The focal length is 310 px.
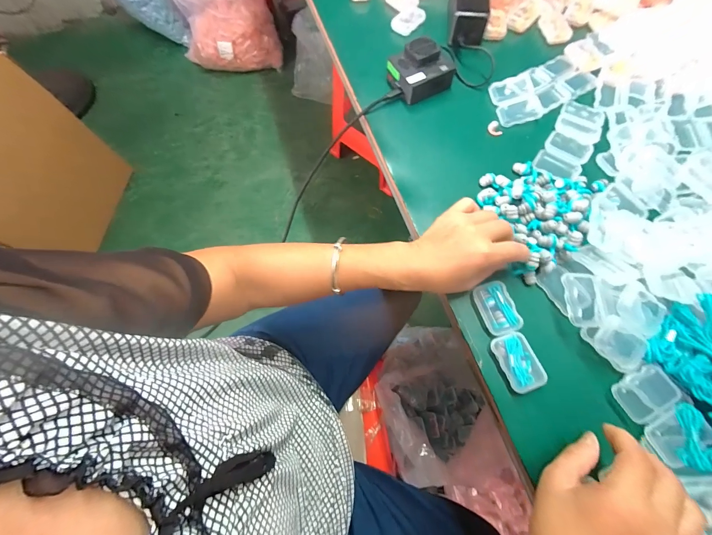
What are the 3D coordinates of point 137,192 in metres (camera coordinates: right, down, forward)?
(-0.953, -0.328, 1.343)

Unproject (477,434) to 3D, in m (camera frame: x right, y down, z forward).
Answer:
(0.330, 0.454, 0.841)

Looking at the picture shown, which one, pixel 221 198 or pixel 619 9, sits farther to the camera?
pixel 221 198

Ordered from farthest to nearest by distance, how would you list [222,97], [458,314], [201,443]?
[222,97] → [458,314] → [201,443]

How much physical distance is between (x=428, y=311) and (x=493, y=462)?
1.478ft

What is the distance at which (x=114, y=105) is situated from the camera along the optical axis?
1.608 metres

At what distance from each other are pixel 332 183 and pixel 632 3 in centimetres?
97.4

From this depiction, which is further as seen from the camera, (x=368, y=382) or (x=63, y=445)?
(x=368, y=382)

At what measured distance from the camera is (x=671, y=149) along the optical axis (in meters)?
0.391

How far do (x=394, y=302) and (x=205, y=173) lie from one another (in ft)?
3.838

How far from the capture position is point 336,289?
32.5 centimetres

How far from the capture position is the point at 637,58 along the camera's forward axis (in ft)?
1.491

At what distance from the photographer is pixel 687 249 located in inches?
12.82

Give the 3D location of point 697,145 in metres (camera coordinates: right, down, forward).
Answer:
(0.446, -0.159, 0.403)

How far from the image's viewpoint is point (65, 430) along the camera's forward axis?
0.527ft

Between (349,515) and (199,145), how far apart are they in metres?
1.521

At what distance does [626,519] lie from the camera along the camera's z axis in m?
0.205

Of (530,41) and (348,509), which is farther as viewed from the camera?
(530,41)

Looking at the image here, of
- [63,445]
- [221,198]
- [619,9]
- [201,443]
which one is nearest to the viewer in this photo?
[63,445]

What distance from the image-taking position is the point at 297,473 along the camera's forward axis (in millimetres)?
319

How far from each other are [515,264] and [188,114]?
1.739 m

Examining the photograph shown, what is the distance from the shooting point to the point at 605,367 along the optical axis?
12.49 inches

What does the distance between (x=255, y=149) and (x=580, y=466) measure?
148.4 centimetres
